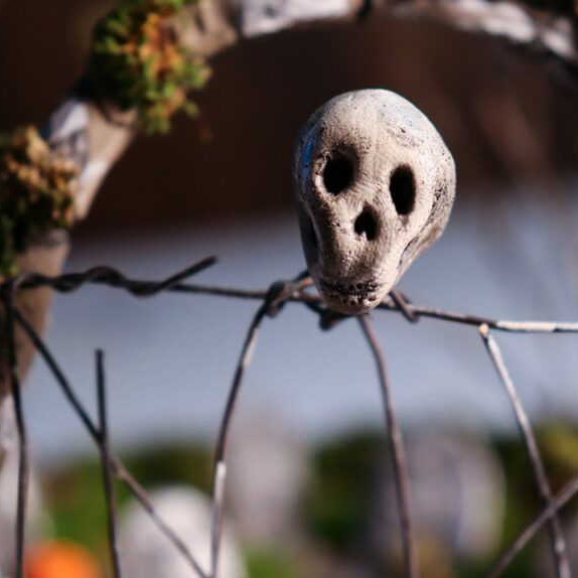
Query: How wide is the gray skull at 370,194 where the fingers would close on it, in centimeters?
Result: Approximately 1.7 cm.
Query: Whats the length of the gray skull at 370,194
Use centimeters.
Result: 2.3 cm.
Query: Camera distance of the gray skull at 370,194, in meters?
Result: It's roughly 0.166 m from the lens.
